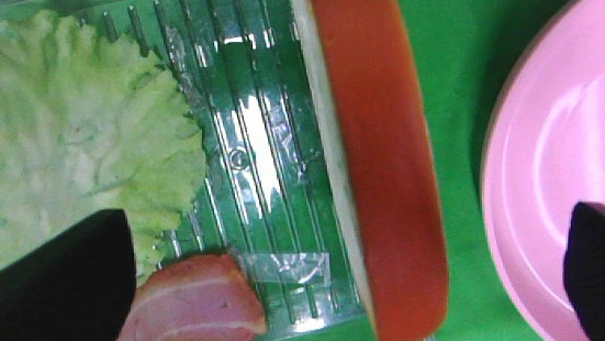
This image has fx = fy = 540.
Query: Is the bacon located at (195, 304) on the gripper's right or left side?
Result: left
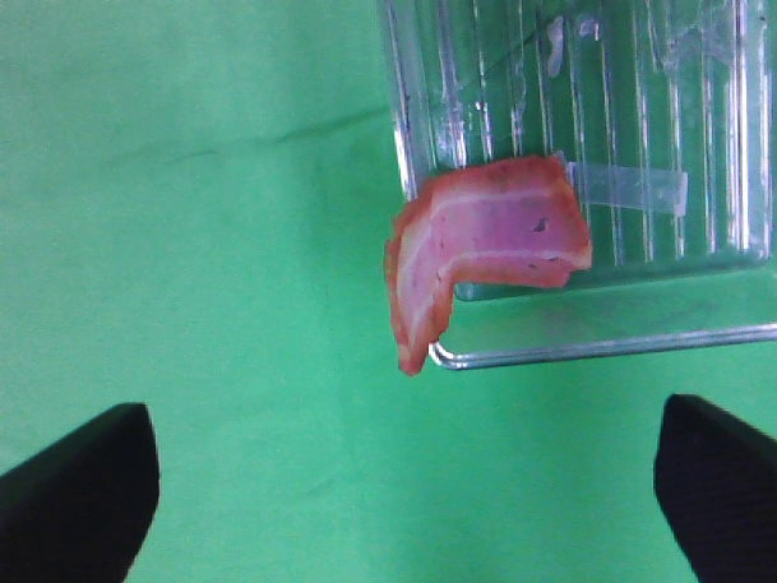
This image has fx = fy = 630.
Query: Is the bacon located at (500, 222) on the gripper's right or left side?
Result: right
